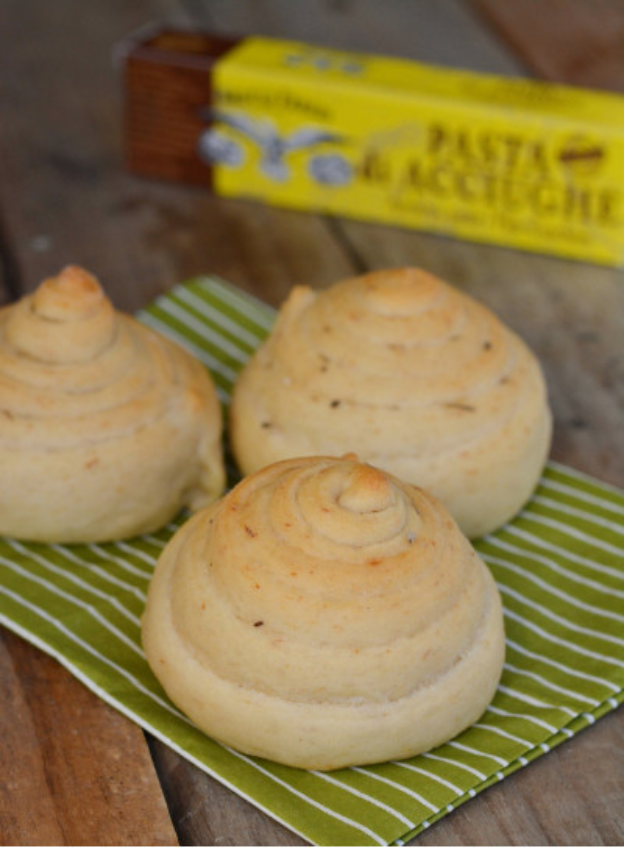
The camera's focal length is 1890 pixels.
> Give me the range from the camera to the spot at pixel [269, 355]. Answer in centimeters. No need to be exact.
Roughly 47 cm
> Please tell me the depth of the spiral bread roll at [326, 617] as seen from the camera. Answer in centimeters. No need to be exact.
Roughly 38 cm
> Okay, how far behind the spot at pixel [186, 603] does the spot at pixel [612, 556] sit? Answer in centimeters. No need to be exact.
Roughly 6 cm
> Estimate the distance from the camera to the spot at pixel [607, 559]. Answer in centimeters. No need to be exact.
Roughly 46 cm
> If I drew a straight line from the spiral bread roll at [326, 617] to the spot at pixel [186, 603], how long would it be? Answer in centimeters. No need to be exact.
Roughly 3 cm
